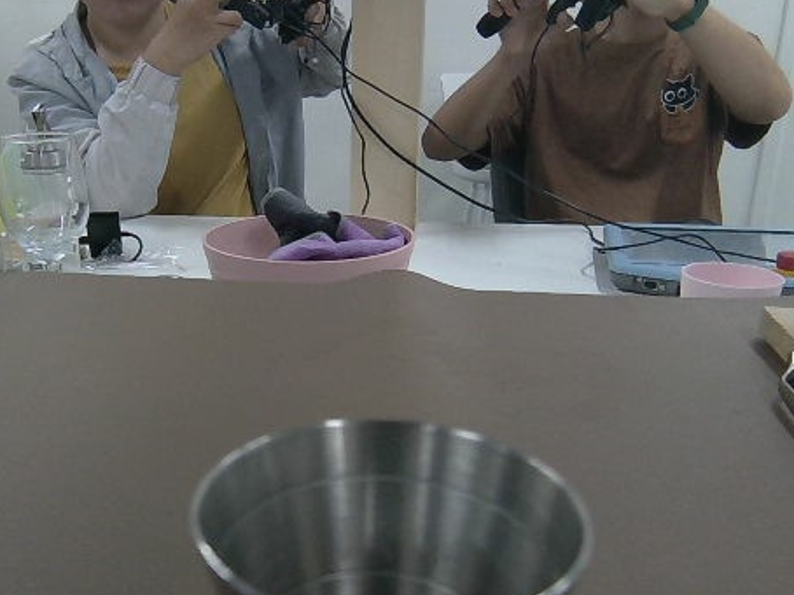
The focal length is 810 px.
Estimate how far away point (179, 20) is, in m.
1.18
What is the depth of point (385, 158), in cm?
111.2
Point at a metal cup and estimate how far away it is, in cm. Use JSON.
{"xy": [390, 553], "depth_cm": 12.1}
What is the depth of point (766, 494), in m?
0.31
